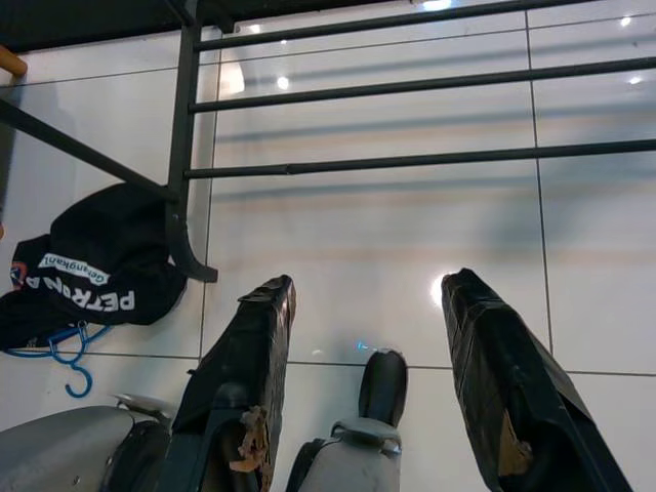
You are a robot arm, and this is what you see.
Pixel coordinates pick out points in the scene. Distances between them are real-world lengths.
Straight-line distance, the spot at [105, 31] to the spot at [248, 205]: 47.0cm.
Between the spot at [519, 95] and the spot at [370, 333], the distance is 42.3cm.
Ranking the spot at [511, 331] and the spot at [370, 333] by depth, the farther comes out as the spot at [370, 333].
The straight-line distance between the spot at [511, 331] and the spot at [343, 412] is 57.7cm.
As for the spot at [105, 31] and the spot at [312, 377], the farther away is the spot at [105, 31].
